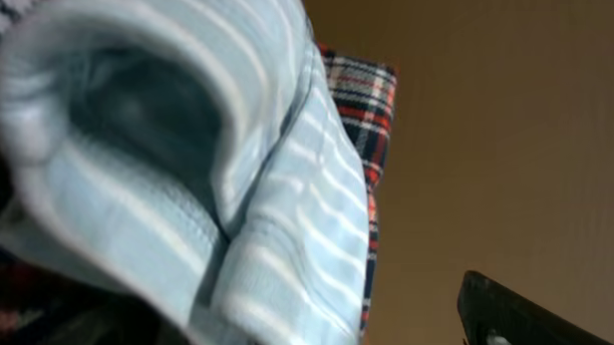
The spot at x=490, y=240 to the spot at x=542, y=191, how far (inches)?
~2.8 in.
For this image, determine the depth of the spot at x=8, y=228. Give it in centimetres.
~6.1 cm.
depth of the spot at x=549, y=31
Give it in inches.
~8.9 in.
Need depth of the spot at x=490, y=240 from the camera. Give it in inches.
~12.8 in.
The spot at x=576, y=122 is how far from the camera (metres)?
~0.248 m.
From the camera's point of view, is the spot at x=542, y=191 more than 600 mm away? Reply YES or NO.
NO.
